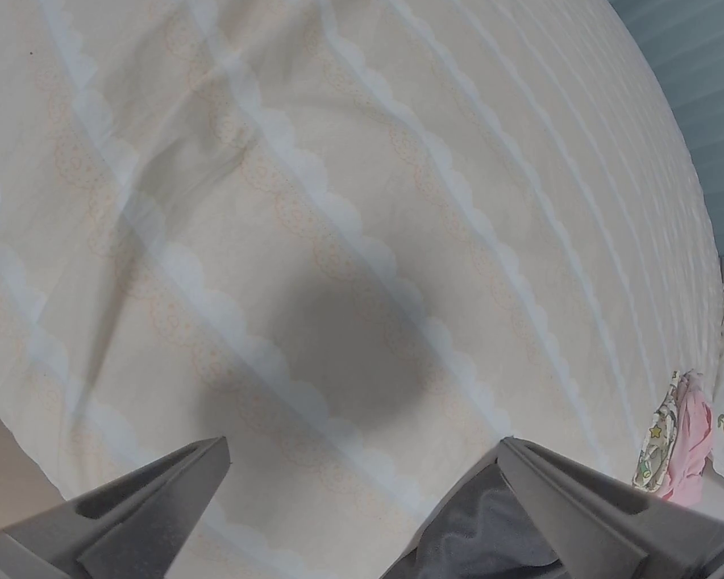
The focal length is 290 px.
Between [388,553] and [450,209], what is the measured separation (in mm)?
223

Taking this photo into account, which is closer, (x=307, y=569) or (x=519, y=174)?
(x=307, y=569)

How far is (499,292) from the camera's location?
0.617 feet

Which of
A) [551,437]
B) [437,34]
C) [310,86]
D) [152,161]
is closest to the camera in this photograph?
[152,161]

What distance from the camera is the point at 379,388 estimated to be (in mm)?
152

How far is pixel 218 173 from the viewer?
0.124 m

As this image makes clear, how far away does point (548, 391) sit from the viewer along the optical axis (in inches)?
8.14

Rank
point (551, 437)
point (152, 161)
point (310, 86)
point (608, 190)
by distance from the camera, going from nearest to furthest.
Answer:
point (152, 161) → point (310, 86) → point (551, 437) → point (608, 190)

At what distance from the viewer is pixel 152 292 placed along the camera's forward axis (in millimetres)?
112

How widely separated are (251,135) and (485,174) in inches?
5.96

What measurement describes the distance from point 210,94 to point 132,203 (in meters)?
0.066

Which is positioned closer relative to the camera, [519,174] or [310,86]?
[310,86]

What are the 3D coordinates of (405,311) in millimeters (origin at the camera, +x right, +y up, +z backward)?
(24, -12, -161)

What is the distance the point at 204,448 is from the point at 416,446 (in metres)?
0.125

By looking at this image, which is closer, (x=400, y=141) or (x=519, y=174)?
(x=400, y=141)

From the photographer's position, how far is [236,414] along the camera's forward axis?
0.407ft

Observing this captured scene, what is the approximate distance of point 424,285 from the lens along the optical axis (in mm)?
167

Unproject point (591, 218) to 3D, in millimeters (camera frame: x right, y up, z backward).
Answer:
(228, 73, -245)

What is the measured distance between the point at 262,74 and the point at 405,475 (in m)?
0.239

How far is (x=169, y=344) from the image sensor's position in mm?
115

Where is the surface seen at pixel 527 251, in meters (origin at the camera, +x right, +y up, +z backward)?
(0.122, 0.029, -0.202)

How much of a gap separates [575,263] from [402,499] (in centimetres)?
23.7

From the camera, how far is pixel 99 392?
0.101 metres
